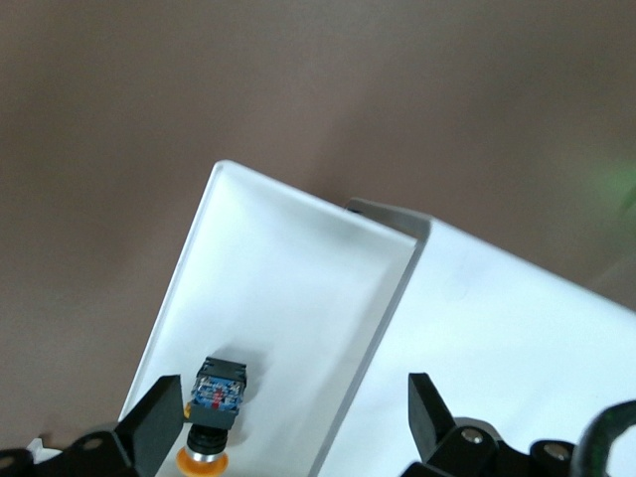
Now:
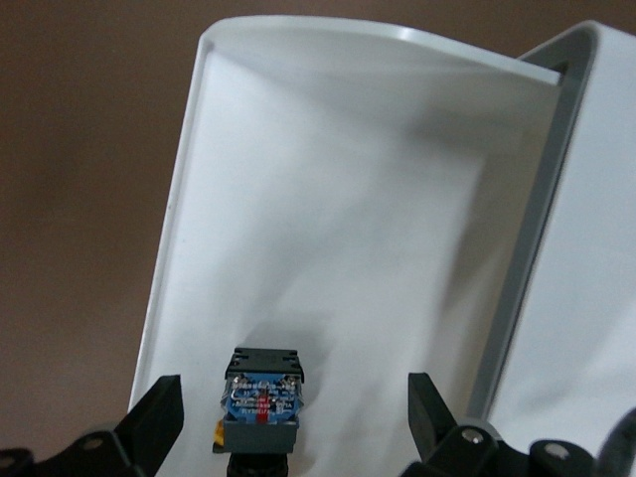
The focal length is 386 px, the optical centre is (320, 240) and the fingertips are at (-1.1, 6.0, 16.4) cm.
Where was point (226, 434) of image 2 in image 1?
[191, 412]
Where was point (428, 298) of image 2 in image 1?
[339, 344]
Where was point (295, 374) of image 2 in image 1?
[240, 382]
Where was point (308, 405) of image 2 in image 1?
[247, 402]
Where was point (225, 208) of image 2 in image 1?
[215, 269]
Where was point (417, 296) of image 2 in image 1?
[332, 341]
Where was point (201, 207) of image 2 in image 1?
[200, 266]
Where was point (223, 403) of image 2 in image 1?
[192, 393]
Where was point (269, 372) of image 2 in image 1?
[224, 378]
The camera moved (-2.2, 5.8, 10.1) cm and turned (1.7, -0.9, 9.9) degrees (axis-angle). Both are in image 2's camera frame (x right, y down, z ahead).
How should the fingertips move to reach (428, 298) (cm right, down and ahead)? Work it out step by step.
In image 1: (339, 344)
Lens distortion: small
With the camera's turn undone = (339, 344) rotated by (-1.7, 0.9, -9.9) degrees = (364, 351)
Disparity in x = 364 - 428 = -64 px
Pixels from centre = 364 - 320 = 44 px
Depth = (focal length * move right - pixels from centre * move ahead) / disparity = (386 * (-2.2) - 44 * 10.1) / (-64) = (-849.2 - 444.4) / (-64) = -1293.6 / (-64) = 20.2 cm
Right of the camera = (x - centre x) * depth / focal length = (428 - 320) * 20.2 / 386 = 5.7 cm
Down from the camera = (y - centre y) * depth / focal length = (298 - 240) * 20.2 / 386 = 3.0 cm
Offset = (right, down, depth) - fingertips = (5.7, 3.0, 20.2) - (-1.1, 6.0, 16.4) = (6.8, -3.0, 3.8) cm
Is that point where the fingertips would close? no
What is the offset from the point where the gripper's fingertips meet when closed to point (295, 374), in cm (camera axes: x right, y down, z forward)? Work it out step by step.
In image 1: (240, 382)
Lens distortion: small
With the camera's turn undone = (240, 382) rotated by (-1.7, 0.9, -9.9) degrees = (272, 406)
Disparity in y = 406 - 374 = 32 px
Pixels from centre = 406 - 240 = 166 px
Depth = (focal length * move down - pixels from centre * move ahead) / disparity = (386 * 5.8 - 166 * 10.1) / 32 = (2238.8 - 1676.6) / 32 = 562.2 / 32 = 17.6 cm
Right of the camera = (x - centre x) * depth / focal length = (295 - 320) * 17.6 / 386 = -1.1 cm
Down from the camera = (y - centre y) * depth / focal length = (374 - 240) * 17.6 / 386 = 6.1 cm
Offset = (right, down, depth) - fingertips = (-1.1, 6.1, 17.6) - (-1.1, 6.0, 16.4) = (0.0, 0.1, 1.2) cm
Is that point where the fingertips would close? maybe
